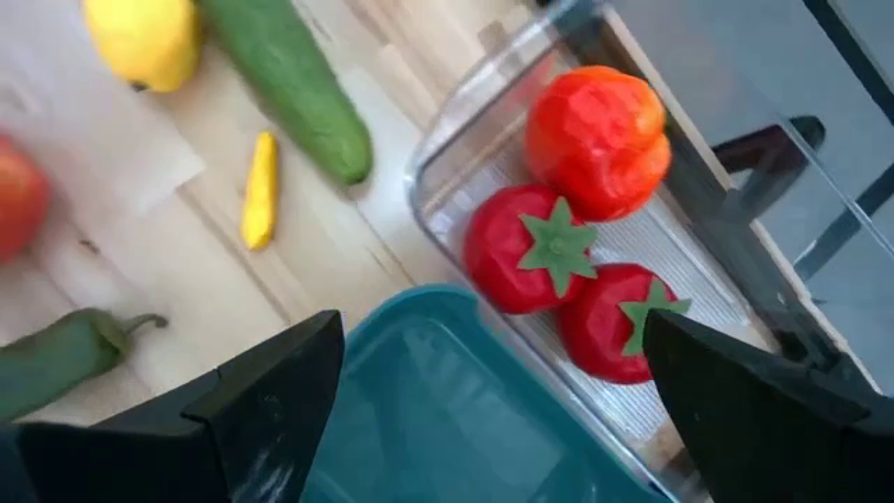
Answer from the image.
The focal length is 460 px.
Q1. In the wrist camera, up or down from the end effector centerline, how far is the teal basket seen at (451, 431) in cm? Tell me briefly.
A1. 13.7 cm down relative to the gripper axis.

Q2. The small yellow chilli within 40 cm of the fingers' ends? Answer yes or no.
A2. Yes.

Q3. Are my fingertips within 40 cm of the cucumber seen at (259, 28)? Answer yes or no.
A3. Yes.

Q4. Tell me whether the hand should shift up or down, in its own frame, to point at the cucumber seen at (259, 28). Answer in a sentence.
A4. You'd move up.

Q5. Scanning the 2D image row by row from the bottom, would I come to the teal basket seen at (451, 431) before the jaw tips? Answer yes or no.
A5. Yes.

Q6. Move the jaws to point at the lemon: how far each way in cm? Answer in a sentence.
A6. Correction is 15.7 cm left and 8.0 cm up.

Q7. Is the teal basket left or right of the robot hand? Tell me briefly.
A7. From what I can see, left.

